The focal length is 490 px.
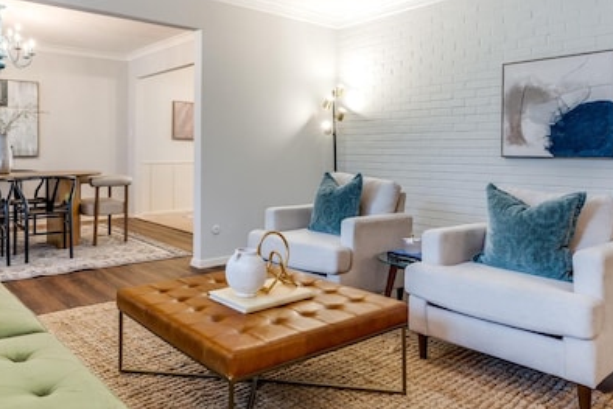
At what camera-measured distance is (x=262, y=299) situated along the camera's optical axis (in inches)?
82.3

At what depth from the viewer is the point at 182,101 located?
7846 mm

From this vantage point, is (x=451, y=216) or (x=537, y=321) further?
(x=451, y=216)

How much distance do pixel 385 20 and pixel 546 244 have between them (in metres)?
3.18

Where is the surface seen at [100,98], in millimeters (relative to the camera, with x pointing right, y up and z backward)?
(-3088, 1581, -6920)

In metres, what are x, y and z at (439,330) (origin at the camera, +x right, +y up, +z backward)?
(0.64, -0.62, -2.63)

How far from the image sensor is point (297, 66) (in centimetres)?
504

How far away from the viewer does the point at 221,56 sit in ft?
14.4

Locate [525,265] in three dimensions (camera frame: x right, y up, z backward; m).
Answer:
(1.04, -0.28, -2.61)

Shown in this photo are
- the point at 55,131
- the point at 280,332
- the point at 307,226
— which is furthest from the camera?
the point at 55,131

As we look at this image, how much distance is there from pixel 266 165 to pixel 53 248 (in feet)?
7.98

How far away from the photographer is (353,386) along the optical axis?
2334 mm

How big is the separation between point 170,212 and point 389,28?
4.63 meters

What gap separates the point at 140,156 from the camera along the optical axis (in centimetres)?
733

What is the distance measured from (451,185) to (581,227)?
1.98 meters

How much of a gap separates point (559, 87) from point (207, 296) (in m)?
3.18

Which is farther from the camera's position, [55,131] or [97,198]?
[55,131]

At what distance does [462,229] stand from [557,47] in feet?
6.61

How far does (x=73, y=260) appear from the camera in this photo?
4403mm

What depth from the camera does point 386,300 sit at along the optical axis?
2.25 metres

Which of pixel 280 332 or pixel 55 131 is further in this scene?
pixel 55 131

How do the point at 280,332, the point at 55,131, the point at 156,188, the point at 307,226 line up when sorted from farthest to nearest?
the point at 156,188
the point at 55,131
the point at 307,226
the point at 280,332

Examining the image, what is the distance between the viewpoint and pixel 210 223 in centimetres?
444
